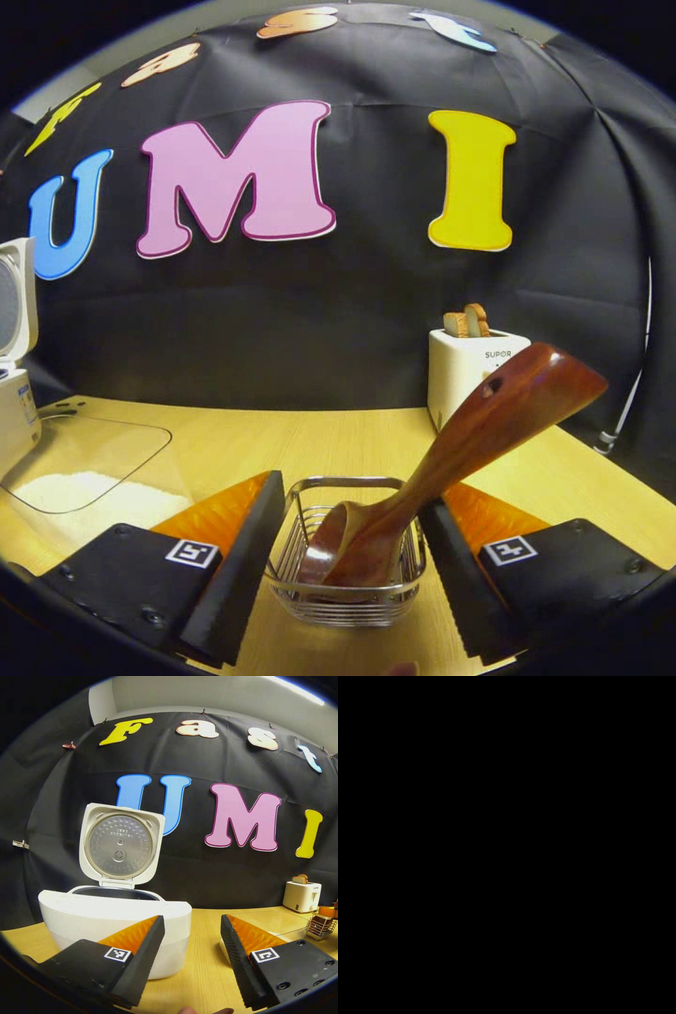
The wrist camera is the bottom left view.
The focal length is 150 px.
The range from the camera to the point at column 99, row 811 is 374 millimeters.
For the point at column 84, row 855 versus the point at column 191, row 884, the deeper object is the point at column 191, row 884.
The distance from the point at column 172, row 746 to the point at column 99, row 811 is 522 millimeters.
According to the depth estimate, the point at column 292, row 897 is 513 millimeters from the camera.
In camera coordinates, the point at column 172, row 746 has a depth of 583 millimeters.
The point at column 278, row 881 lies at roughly 577 millimeters from the camera.
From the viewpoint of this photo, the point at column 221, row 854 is 595 millimeters away.
